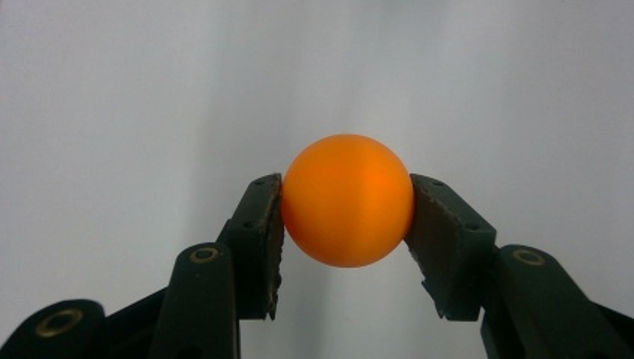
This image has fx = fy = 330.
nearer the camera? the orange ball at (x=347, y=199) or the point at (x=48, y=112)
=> The closer one is the orange ball at (x=347, y=199).
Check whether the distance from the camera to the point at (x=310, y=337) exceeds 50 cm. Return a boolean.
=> false
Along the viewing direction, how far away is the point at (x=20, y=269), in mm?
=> 258 mm.
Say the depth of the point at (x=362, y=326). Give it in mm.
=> The camera is 209 mm from the point at (x=362, y=326).
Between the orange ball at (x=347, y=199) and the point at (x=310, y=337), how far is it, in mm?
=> Best guess: 170 mm.
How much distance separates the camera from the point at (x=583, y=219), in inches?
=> Roughly 7.6 in from the viewpoint.
